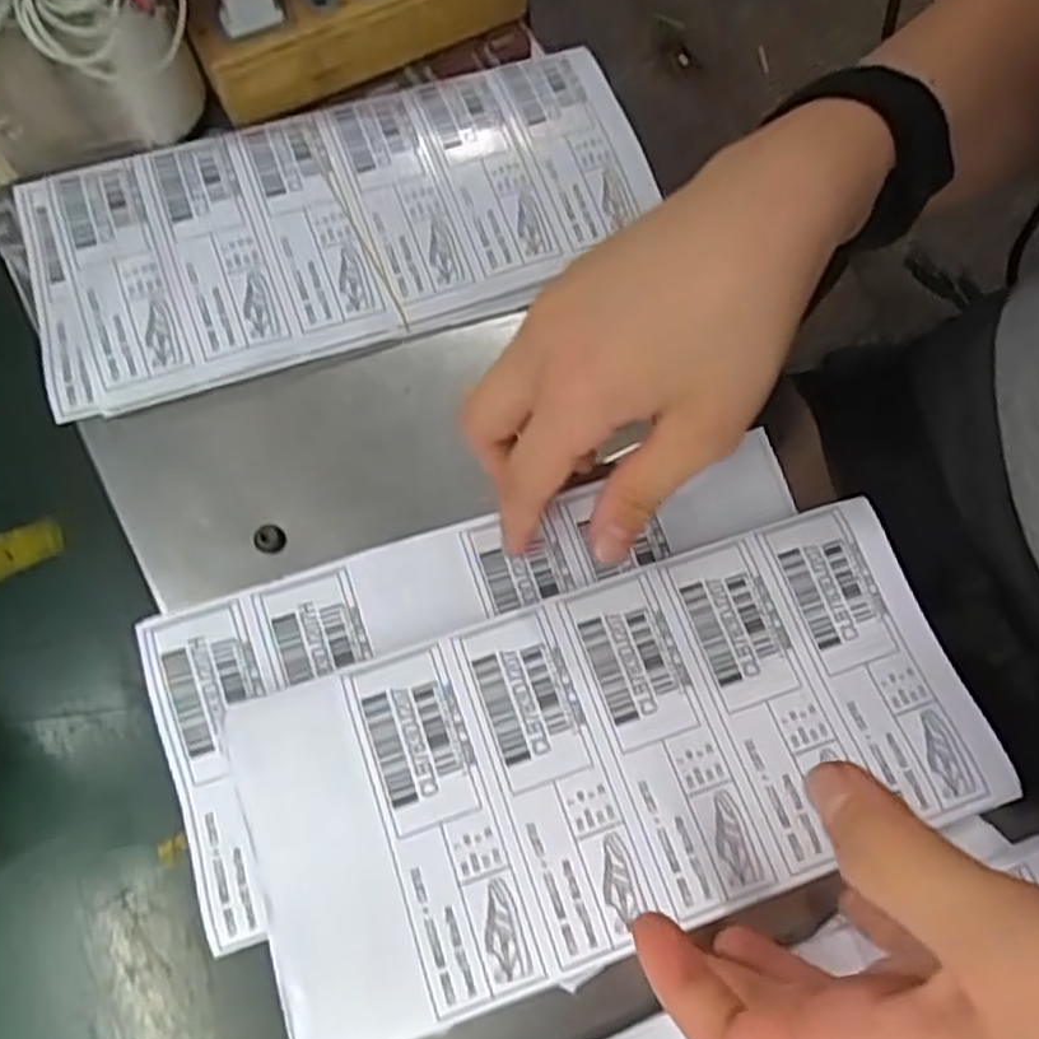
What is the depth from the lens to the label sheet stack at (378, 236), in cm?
37.6
